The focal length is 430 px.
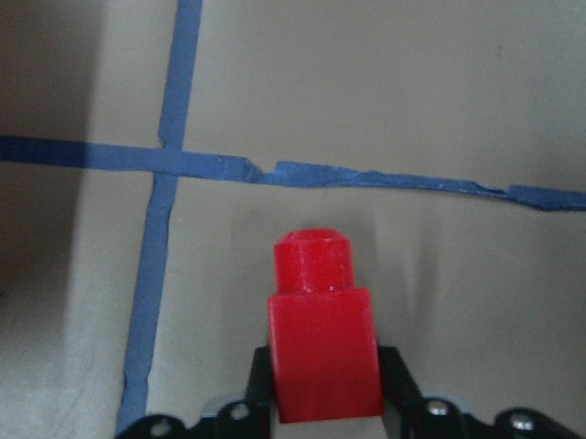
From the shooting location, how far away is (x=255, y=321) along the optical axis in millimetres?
162

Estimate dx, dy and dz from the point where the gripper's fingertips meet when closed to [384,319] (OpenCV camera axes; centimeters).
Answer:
(2.2, -1.9, 0.2)

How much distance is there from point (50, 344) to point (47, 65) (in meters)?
0.111

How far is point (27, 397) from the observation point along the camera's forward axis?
159mm

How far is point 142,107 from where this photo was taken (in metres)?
0.171

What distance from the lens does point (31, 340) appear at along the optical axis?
0.161 metres

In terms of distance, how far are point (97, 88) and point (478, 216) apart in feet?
0.526

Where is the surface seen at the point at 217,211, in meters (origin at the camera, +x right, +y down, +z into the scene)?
(-0.030, -0.003, 0.167)

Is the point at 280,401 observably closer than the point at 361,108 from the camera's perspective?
Yes

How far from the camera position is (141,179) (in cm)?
16.8

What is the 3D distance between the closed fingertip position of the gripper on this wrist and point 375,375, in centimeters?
3.1

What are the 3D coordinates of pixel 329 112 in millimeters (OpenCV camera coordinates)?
(14, -43, 171)

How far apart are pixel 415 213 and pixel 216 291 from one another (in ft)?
0.272

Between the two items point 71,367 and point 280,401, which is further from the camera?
point 71,367

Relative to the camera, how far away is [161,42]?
0.570 ft

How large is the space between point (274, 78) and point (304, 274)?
8.2cm

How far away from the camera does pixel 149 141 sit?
0.170 m

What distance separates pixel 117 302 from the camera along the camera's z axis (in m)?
0.163

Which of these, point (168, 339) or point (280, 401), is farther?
point (168, 339)

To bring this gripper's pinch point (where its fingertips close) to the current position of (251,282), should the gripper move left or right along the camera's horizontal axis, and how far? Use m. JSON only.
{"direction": "left", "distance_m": 0.029}

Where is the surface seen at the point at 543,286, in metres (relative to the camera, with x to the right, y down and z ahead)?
(0.096, 0.026, 0.164)

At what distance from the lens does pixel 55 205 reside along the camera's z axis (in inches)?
6.58

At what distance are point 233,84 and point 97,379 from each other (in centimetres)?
12.5

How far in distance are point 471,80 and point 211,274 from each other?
130 millimetres
